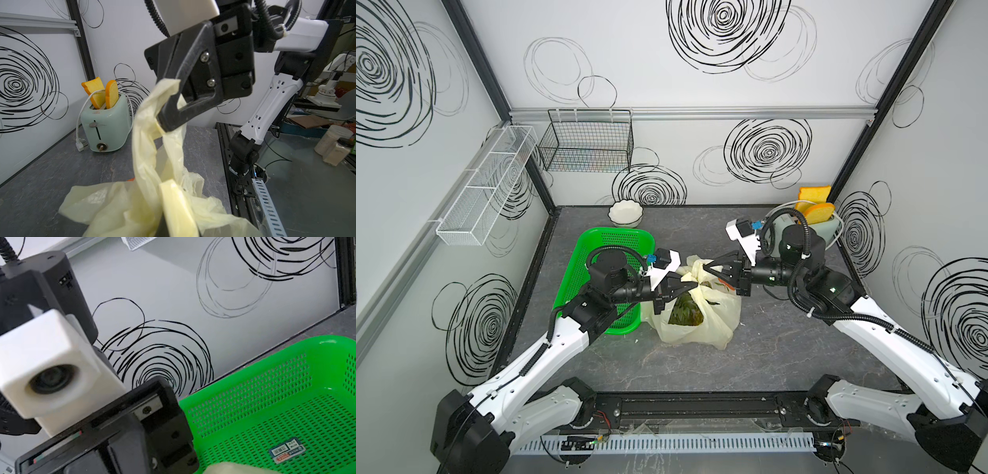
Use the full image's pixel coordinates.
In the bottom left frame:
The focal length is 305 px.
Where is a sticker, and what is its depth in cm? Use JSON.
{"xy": [287, 447], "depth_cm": 53.1}
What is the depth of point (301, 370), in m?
0.58
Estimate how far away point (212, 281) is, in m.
0.71
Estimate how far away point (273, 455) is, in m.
0.53
